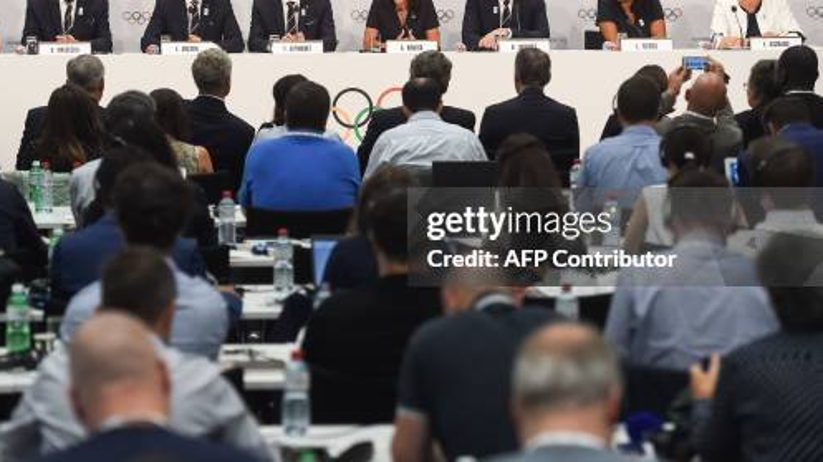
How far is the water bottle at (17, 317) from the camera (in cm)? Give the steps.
Endpoints: (18, 282), (17, 353)
True size ≈ 22.9 cm
Size in the image = sqrt((18 - 17)^2 + (353 - 282)^2) = 71 px
Focal length ≈ 3310 px
Depth = focal length * true size / size in the image = 3310 * 22.9 / 71 = 1067.6 cm
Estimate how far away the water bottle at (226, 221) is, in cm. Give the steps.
Endpoints: (226, 190), (226, 245)
True size ≈ 25.5 cm
Size in the image = 245 - 190 = 55 px
Depth = focal length * true size / size in the image = 3310 * 25.5 / 55 = 1534.6 cm
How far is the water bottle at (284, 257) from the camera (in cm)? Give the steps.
Endpoints: (282, 228), (284, 295)
True size ≈ 27.0 cm
Size in the image = sqrt((284 - 282)^2 + (295 - 228)^2) = 67 px
Depth = focal length * true size / size in the image = 3310 * 27.0 / 67 = 1333.9 cm
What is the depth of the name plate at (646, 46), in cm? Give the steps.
Endpoints: (619, 45), (672, 45)
True size ≈ 36.4 cm
Size in the image = 672 - 619 = 53 px
Depth = focal length * true size / size in the image = 3310 * 36.4 / 53 = 2273.3 cm
